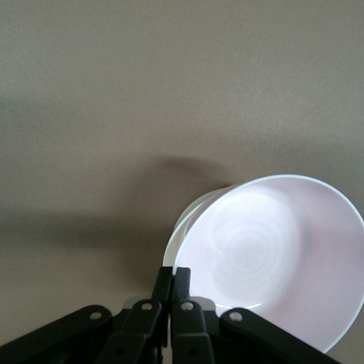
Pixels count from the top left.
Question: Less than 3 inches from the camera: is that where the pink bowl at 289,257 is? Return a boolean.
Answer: False

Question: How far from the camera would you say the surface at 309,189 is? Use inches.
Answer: Its depth is about 6.8 inches.

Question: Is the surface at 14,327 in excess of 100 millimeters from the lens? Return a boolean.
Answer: True

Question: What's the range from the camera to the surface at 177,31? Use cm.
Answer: Roughly 21.3 centimeters.

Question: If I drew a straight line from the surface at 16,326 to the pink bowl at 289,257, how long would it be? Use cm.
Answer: ~22.2 centimeters

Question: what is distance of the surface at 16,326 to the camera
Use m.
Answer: About 0.238 meters from the camera.

